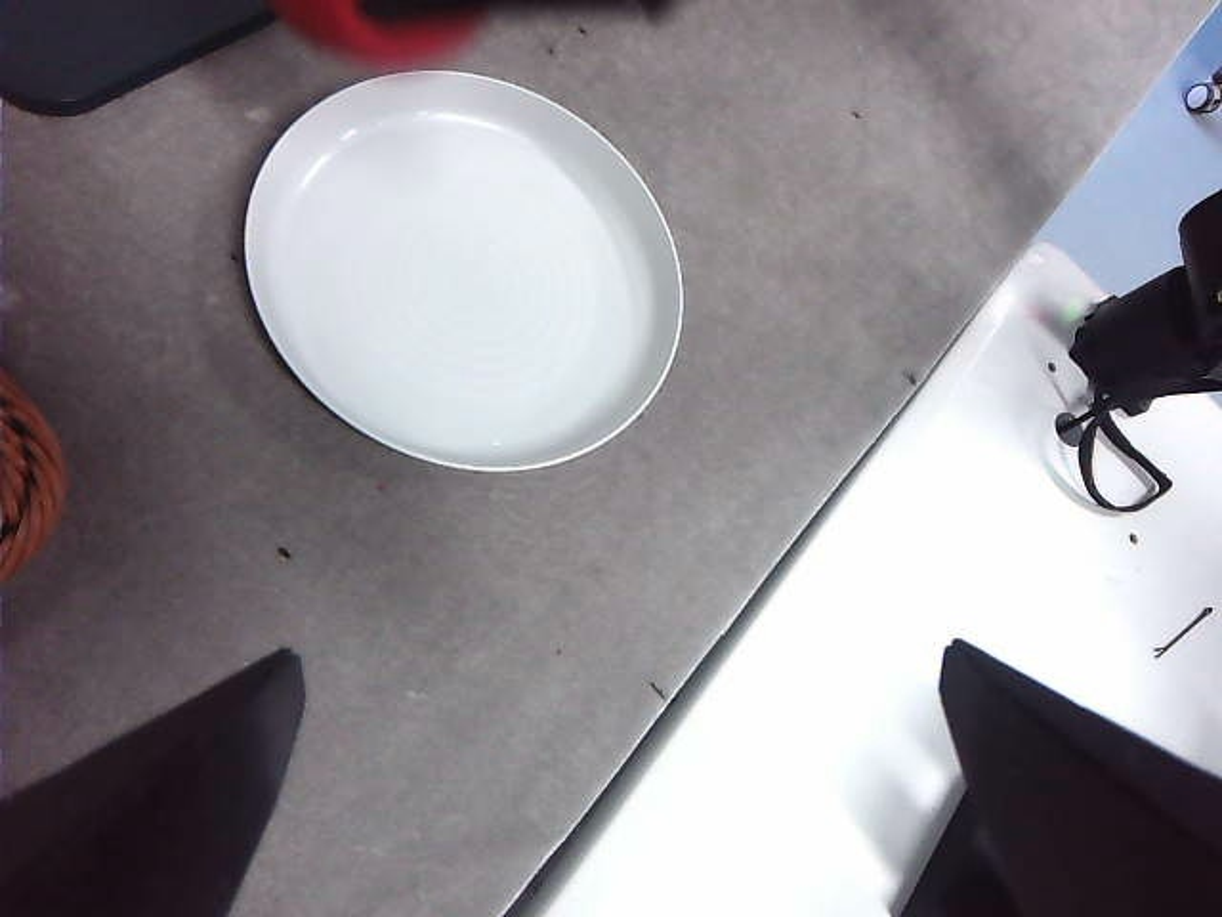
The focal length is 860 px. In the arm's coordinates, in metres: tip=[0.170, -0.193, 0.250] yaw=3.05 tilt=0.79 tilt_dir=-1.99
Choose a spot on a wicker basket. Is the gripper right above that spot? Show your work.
Wicker basket: pixel (31, 457)
Where the gripper would land: (442, 757)
Error right in the picture ≈ -0.132 m
Error up in the picture ≈ 0.077 m
Picture right, in the arm's axes = (cos(yaw), sin(yaw)) = (cos(3.05), sin(3.05)) = (-0.996, 0.091)
Picture up, in the arm's axes = (-sin(yaw), cos(yaw)) = (-0.091, -0.996)
Move = error right · picture right + error up · picture up = -0.132 · (-0.996, 0.091) + 0.077 · (-0.091, -0.996) = (0.124, -0.089) m
Target = tip + move = (0.170, -0.193) + (0.124, -0.089) = (0.294, -0.282) m
Distance to move = √(0.124² + (-0.089)²) = 0.153 m
Lined up (within 0.02 m)? 0.153 ≥ 0.02, so no
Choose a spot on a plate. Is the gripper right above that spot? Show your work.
Plate: pixel (464, 262)
Where the gripper would land: (442, 757)
Error right in the picture ≈ -0.007 m, ignoring height (the point only appears right of the landing spot because of the viewpoint)
Error up in the picture ≈ 0.206 m
Picture right, in the arm's axes = (cos(yaw), sin(yaw)) = (cos(3.05), sin(3.05)) = (-0.996, 0.091)
Picture up, in the arm's axes = (-sin(yaw), cos(yaw)) = (-0.091, -0.996)
Move = error right · picture right + error up · picture up = -0.007 · (-0.996, 0.091) + 0.206 · (-0.091, -0.996) = (-0.012, -0.206) m
Target = tip + move = (0.170, -0.193) + (-0.012, -0.206) = (0.158, -0.399) m
Distance to move = √((-0.012)² + (-0.206)²) = 0.206 m
Lined up (within 0.02 m)? 0.206 ≥ 0.02, so no
